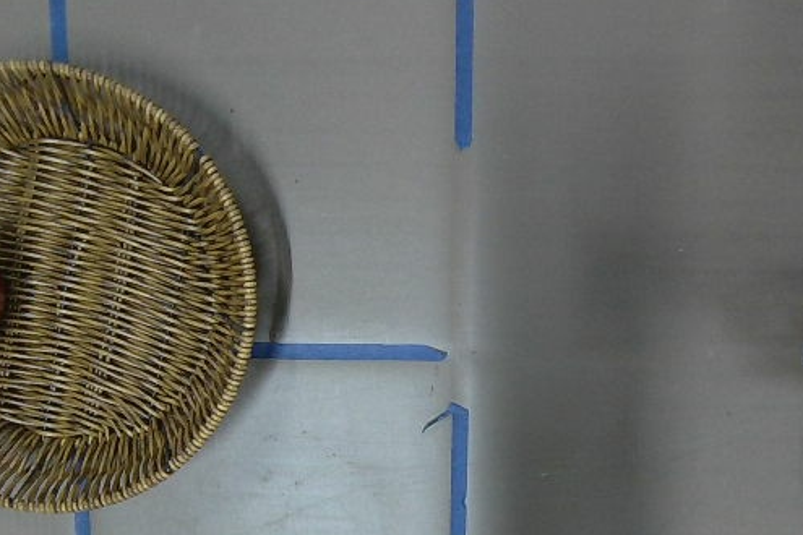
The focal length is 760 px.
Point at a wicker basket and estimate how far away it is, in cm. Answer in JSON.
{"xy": [111, 370], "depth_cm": 45.6}
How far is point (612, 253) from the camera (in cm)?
44.0
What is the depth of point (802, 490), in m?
0.46
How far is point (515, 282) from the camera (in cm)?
44.5
